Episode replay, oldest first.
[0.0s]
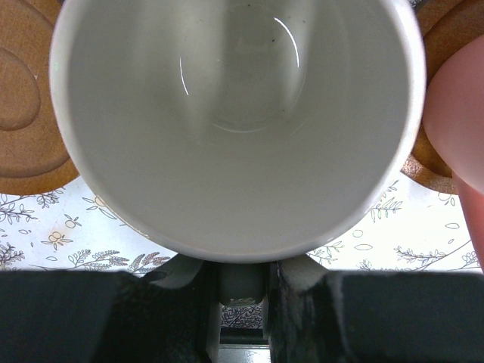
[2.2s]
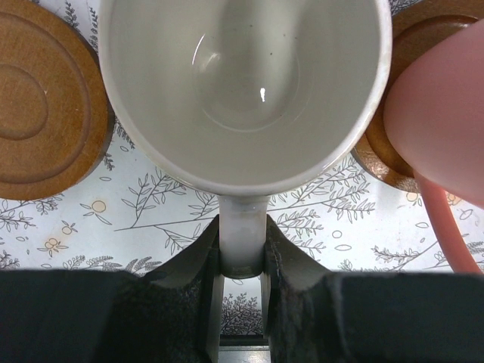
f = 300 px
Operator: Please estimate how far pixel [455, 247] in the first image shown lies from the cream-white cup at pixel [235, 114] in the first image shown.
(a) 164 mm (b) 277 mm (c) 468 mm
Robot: a
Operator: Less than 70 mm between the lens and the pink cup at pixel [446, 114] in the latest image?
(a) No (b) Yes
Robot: a
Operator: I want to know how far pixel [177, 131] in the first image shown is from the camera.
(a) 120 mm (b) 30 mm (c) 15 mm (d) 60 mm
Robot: a
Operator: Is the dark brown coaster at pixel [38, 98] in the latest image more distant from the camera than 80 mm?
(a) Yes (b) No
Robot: a
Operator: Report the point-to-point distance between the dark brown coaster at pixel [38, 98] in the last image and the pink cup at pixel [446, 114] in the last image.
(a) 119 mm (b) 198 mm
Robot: b
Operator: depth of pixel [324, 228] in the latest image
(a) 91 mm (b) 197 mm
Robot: b
